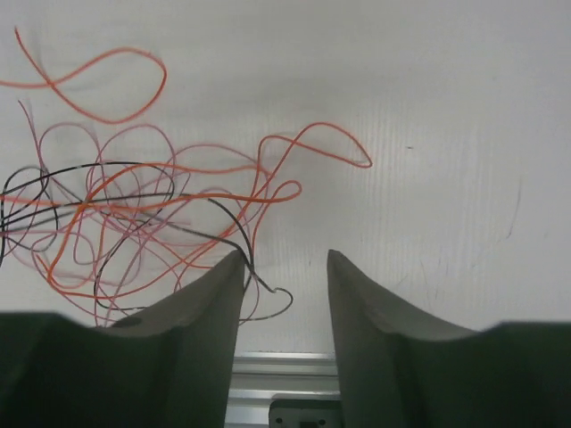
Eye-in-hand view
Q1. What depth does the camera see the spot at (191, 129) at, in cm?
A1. Roughly 28.8cm from the viewpoint.

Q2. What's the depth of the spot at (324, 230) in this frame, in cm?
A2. Depth: 30.1cm.

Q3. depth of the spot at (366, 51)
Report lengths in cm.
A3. Depth: 26.6cm.

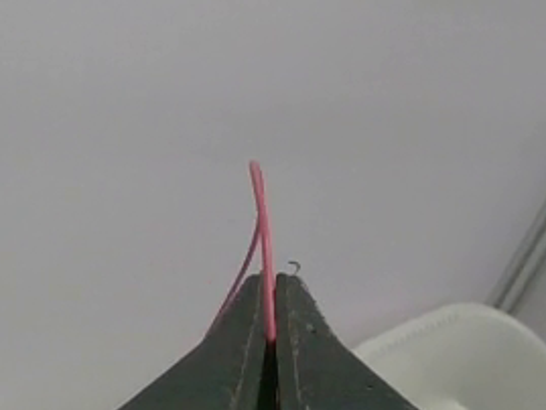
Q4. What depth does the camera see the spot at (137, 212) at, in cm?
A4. Roughly 69.7cm from the viewpoint.

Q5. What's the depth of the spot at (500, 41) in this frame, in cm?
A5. Depth: 76.8cm.

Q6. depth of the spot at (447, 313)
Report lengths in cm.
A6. Depth: 97.3cm.

